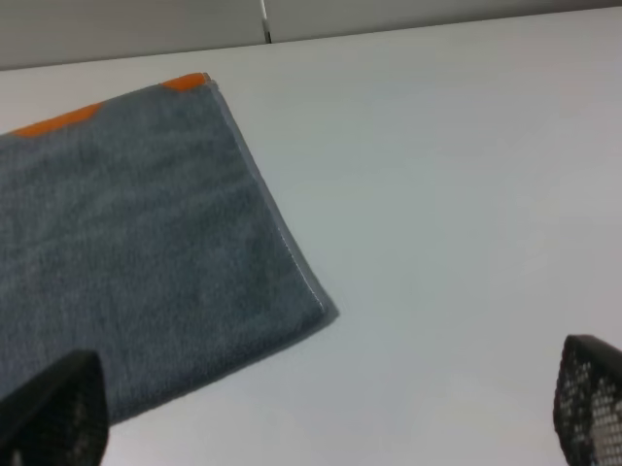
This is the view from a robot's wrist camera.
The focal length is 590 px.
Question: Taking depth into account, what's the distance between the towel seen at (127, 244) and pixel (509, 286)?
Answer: about 303 mm

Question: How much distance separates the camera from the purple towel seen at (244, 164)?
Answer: purple towel not visible

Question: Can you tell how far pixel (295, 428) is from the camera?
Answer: about 384 mm

